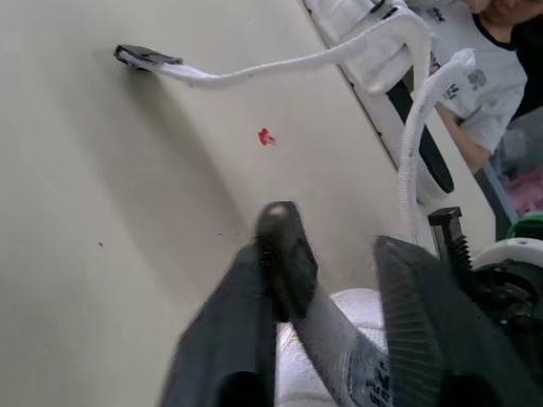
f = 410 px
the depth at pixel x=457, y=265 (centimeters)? Estimated at 18.9 centimeters.
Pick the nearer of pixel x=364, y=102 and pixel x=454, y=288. Pixel x=454, y=288 is nearer the lens.
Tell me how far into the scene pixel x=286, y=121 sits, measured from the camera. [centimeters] About 24.6 centimeters.
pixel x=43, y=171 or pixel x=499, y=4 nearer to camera Pixel x=43, y=171 is nearer.
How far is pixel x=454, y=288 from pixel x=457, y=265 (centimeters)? I get 13.0 centimeters.
